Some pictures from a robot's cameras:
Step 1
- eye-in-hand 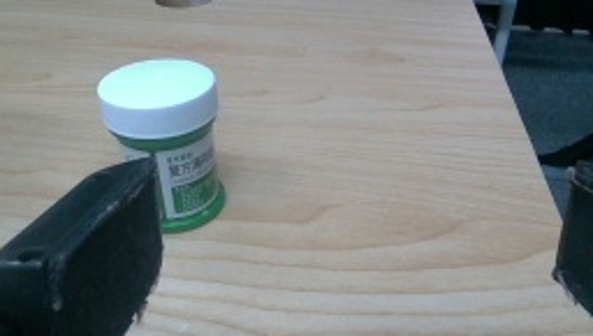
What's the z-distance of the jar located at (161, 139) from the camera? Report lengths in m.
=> approximately 0.171 metres
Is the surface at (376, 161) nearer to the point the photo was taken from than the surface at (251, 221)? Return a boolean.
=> false
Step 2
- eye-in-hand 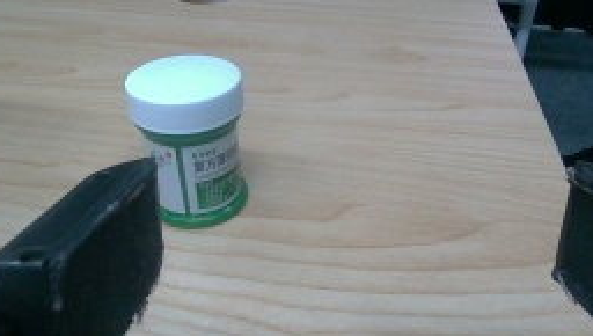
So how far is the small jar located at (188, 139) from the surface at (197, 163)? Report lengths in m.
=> approximately 0.011 metres
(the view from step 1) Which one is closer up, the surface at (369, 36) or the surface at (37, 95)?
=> the surface at (37, 95)
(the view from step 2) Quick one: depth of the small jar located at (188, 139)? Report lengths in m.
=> approximately 0.173 metres
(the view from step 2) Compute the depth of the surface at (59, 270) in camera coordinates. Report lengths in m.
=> approximately 0.062 metres
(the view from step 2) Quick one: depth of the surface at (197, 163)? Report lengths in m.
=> approximately 0.181 metres
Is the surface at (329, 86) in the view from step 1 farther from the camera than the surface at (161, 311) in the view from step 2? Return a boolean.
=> true
